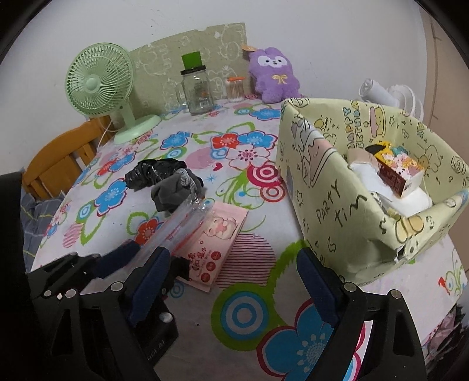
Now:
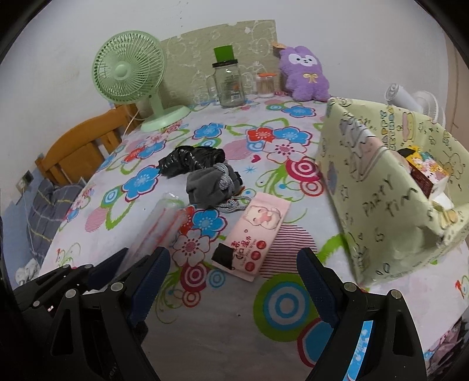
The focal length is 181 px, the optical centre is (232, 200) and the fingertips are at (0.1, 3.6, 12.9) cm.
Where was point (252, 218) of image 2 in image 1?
[208, 228]
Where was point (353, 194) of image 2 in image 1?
[306, 200]
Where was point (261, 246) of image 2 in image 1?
[215, 257]
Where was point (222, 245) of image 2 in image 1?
[180, 257]
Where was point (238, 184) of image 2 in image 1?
[198, 194]
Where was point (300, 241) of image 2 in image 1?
[257, 249]
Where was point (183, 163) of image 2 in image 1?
[146, 176]
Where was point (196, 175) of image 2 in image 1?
[158, 188]
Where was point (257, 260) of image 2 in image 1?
[212, 270]
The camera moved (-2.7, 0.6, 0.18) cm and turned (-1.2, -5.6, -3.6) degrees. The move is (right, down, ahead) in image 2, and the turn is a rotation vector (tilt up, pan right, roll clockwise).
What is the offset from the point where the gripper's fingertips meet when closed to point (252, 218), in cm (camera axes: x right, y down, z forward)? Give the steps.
In image 1: (208, 228)
Lens distortion: small
Corrected for the turn = (208, 228) rotated by (1.2, 5.6, 3.6) degrees = (224, 223)
Disparity in x = 224 - 252 = -28 px
Pixels from centre = 224 - 232 = -8 px
Depth = (focal length * move right - pixels from centre * move ahead) / disparity = (181 * (-2.7) - (-8) * 0.18) / (-28) = (-488.7 - (-1.44)) / (-28) = -487.26 / (-28) = 17.4 cm
Right of the camera = (x - centre x) * depth / focal length = (252 - 232) * 17.4 / 181 = 1.9 cm
Down from the camera = (y - centre y) * depth / focal length = (218 - 200) * 17.4 / 181 = 1.7 cm
Offset = (right, down, depth) - fingertips = (1.9, 1.7, 17.4) - (0.1, 3.6, 12.9) = (1.8, -1.9, 4.5) cm
Between the fingers? no
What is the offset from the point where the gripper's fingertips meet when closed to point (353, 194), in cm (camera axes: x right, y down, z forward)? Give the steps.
In image 1: (306, 200)
Lens distortion: too large to triangulate
Depth ≈ 11.8 cm
Right of the camera ≈ 9.3 cm
Down from the camera ≈ -0.5 cm
Offset = (right, down, depth) - fingertips = (9.3, -0.5, 11.8) - (0.1, 3.6, 12.9) = (9.2, -4.1, -1.1) cm
Between the fingers? no
